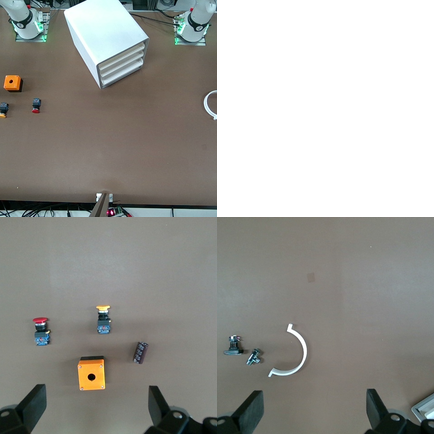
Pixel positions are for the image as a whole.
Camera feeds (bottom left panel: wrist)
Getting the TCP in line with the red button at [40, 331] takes 18.4 cm to the left and 0.7 cm up.
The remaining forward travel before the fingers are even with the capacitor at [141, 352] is 34.2 cm.
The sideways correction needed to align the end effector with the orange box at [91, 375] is 4.1 cm to the left.
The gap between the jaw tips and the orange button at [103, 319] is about 34.2 cm.
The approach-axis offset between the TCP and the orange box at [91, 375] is 32.9 cm.
